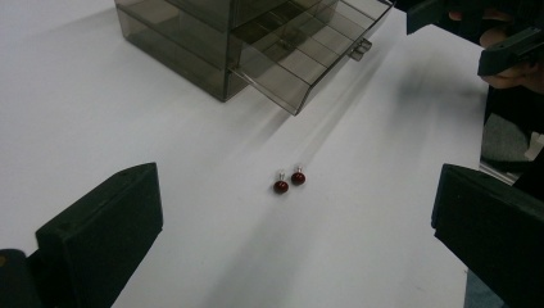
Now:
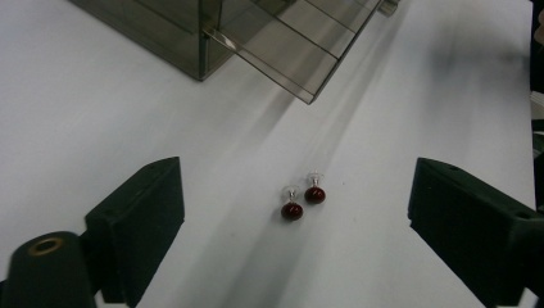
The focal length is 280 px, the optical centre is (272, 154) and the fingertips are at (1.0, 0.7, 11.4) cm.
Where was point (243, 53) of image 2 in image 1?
[255, 84]
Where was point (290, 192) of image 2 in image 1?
[280, 173]
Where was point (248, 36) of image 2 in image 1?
[258, 73]
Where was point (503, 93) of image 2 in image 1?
[460, 118]
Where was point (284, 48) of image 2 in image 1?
[283, 83]
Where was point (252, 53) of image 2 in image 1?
[261, 84]
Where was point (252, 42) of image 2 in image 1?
[261, 78]
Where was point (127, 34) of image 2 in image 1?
[175, 69]
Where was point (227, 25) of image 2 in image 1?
[244, 64]
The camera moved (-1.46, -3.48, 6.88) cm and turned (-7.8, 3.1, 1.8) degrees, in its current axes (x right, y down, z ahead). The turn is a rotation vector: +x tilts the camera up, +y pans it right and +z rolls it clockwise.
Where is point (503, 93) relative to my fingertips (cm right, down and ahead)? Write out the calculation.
In image 1: (460, 118)
Lens distortion: small
Corrected for the turn = (460, 118) rotated by (7.8, -3.1, -1.8) degrees = (442, 75)
Parallax in x = 442 - 503 = -61 px
Pixels from centre = 442 - 272 = 170 px
Depth = (focal length × move right - pixels from centre × move ahead) / parallax = (280 × (-1.46) - 170 × 6.88) / (-61) = (-408.8 - 1169.6) / (-61) = -1578.4 / (-61) = 25.9 cm
Right of the camera ≈ 21.7 cm
Down from the camera ≈ -5.7 cm
Offset = (right, down, depth) - fingertips = (21.7, -5.7, 25.9) - (1.0, 0.7, 11.4) = (20.7, -6.4, 14.5) cm
Would the fingertips close on that exact spot? no
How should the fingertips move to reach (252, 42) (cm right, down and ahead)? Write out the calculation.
In image 1: (261, 78)
Lens distortion: small, but there's too little parallax to triangulate reliably
Depth by eye ≈ 14.3 cm
Right of the camera = (x - centre x) × depth / focal length = (252 - 272) × 14.3 / 280 = -1.0 cm
Down from the camera = (y - centre y) × depth / focal length = (42 - 154) × 14.3 / 280 = -5.7 cm
Offset = (right, down, depth) - fingertips = (-1.0, -5.7, 14.3) - (1.0, 0.7, 11.4) = (-2.0, -6.4, 2.9) cm
Would the fingertips close on that exact spot? no
